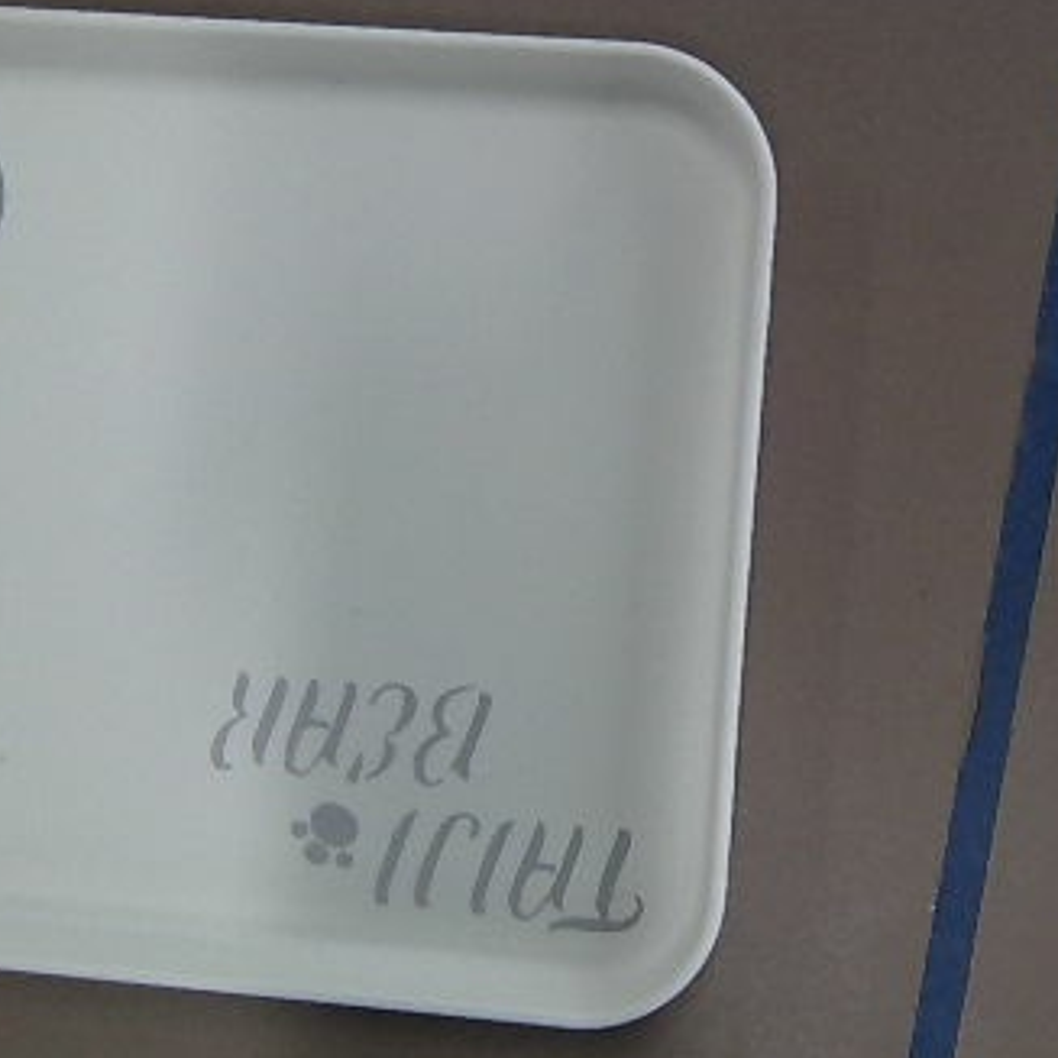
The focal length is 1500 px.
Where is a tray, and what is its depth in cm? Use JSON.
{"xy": [224, 422], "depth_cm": 35.1}
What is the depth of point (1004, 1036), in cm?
34.6
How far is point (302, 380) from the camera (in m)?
0.349
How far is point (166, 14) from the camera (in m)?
0.348
